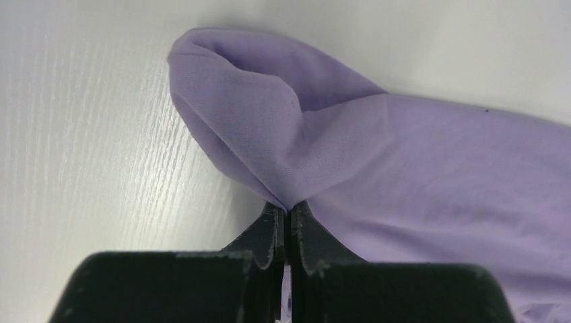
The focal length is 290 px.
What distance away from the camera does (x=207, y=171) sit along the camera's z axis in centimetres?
18.8

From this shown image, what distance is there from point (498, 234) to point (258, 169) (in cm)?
21.5

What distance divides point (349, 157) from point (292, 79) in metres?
0.059

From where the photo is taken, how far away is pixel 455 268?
3.4 centimetres

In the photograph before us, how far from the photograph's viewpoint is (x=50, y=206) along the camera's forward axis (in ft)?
0.579

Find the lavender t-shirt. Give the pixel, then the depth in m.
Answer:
(377, 155), 0.194 m

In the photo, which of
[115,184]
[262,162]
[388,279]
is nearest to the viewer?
[388,279]

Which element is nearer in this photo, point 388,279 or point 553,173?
point 388,279

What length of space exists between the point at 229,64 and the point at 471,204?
0.673ft

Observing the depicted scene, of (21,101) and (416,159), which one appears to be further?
(416,159)

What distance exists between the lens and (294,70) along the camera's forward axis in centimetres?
17.3

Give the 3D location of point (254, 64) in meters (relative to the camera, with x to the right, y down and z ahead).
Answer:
(-0.021, -0.057, 0.167)

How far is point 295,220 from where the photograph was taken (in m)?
0.104

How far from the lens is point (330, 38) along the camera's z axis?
0.579 ft

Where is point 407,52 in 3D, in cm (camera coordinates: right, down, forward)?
(7.6, -7.2, 18.8)

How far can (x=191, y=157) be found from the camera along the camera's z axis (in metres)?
0.183

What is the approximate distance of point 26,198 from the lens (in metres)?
0.172

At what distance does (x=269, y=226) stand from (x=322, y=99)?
11.0cm
